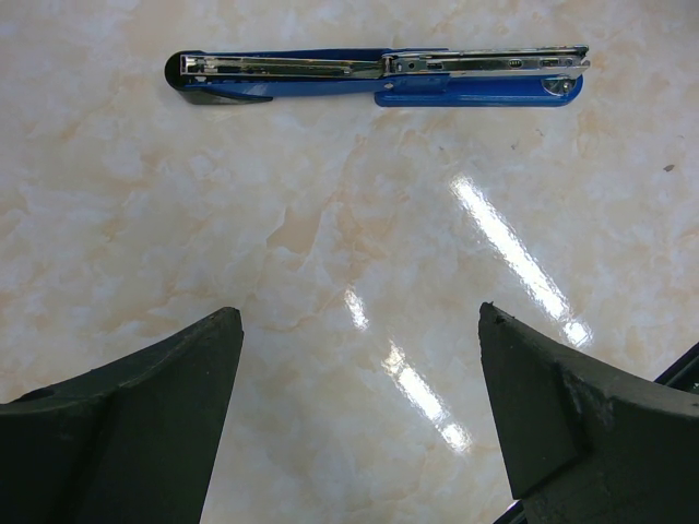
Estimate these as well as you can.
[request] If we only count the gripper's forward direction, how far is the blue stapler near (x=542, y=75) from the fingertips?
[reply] 207 millimetres
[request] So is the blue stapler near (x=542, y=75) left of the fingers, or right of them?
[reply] right
